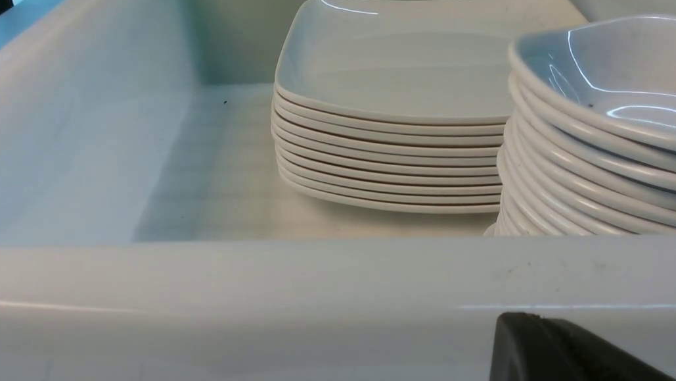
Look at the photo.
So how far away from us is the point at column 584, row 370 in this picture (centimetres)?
9.3 centimetres.
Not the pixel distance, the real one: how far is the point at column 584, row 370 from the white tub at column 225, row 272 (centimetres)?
8.4 centimetres.
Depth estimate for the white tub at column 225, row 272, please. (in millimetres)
145 millimetres.
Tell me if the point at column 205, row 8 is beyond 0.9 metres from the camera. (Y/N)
N.
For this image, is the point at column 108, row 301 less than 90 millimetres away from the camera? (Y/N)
N.
